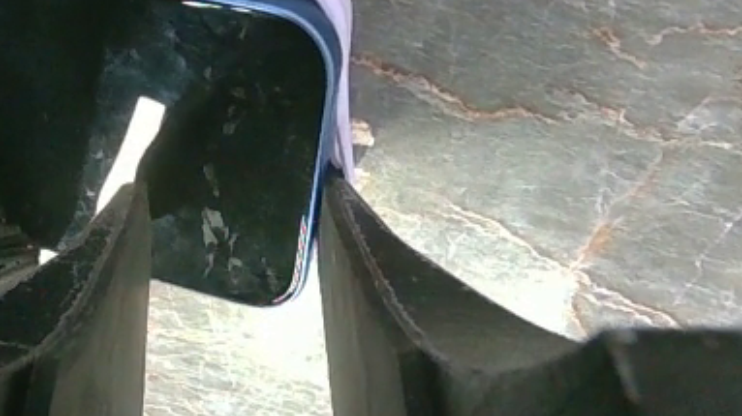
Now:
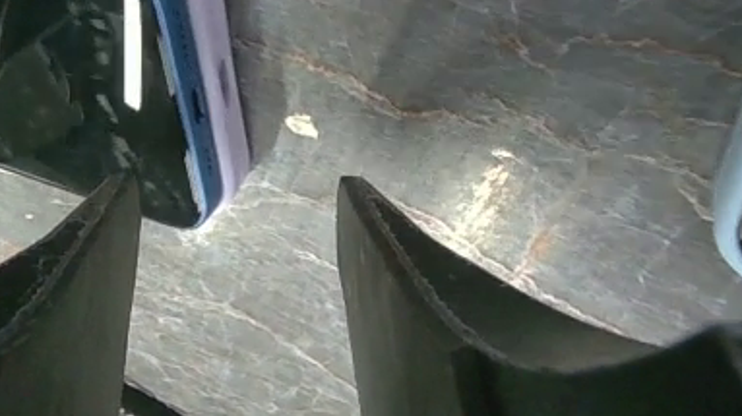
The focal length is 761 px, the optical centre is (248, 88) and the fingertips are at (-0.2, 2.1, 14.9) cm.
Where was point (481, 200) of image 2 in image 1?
[544, 197]
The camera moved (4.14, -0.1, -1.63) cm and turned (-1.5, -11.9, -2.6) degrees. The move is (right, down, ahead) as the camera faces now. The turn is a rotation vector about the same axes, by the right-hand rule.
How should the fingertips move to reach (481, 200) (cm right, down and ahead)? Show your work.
In image 1: (544, 197)
Lens distortion: small
Corrected for the turn = (544, 197) rotated by (1.5, 11.9, 2.6) degrees = (738, 206)
Shift in x = 738 - 481 = 257 px
Pixels from centre = 738 - 248 = 490 px
Depth = (focal length * move right - pixels from centre * move ahead) / shift = (761 * 4.14 - 490 * (-1.63)) / 257 = (3150.54 - (-798.7)) / 257 = 3949.24 / 257 = 15.4 cm
Right of the camera = (x - centre x) * depth / focal length = (481 - 248) * 15.4 / 761 = 4.7 cm
Down from the camera = (y - centre y) * depth / focal length = (200 - 88) * 15.4 / 761 = 2.3 cm
From the fingertips = (right, down, depth) - fingertips = (4.7, 2.3, 15.4) - (-0.2, 2.1, 14.9) = (4.9, 0.2, 0.5) cm
Would closing now pinch that exact spot? maybe
